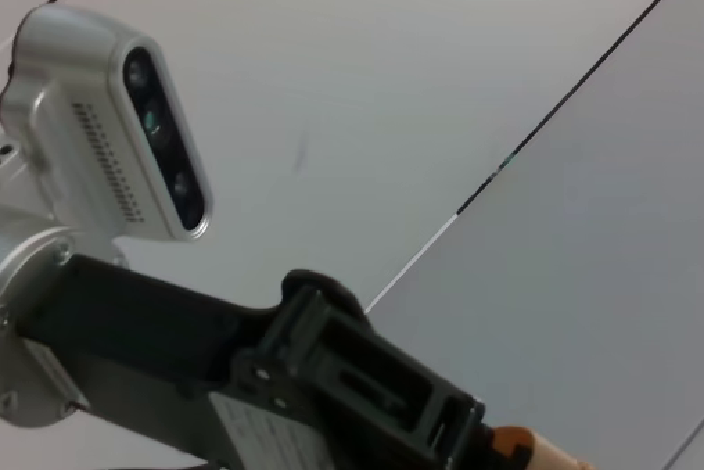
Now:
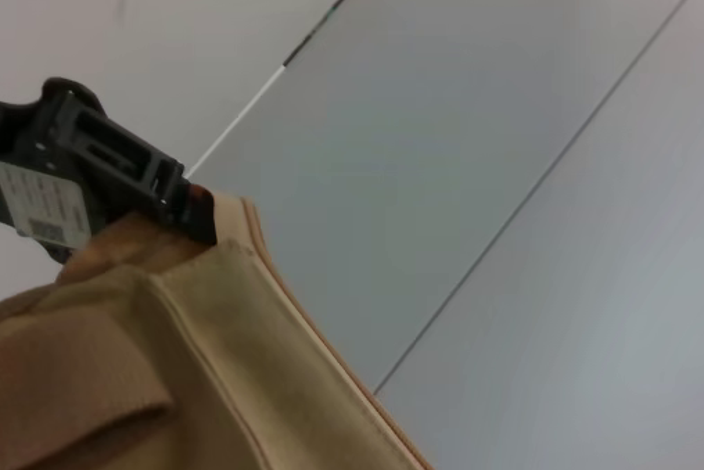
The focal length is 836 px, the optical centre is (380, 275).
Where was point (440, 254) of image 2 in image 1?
[648, 442]
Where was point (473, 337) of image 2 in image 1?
out of view
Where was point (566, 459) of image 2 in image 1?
out of view
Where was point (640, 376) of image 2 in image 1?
out of view
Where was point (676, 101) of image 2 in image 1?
out of view
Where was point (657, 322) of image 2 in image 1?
out of view
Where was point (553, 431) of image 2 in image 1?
out of view
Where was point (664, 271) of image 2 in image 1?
out of view
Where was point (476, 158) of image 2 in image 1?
[690, 331]
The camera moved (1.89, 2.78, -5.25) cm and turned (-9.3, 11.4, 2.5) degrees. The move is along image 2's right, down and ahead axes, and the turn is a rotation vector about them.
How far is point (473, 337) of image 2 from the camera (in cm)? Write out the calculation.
Match in image 1: out of view, so can't triangulate
Depth by eye: about 60.0 cm
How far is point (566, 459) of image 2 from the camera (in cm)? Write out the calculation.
Match in image 1: out of view, so can't triangulate
Depth by eye: about 51.0 cm
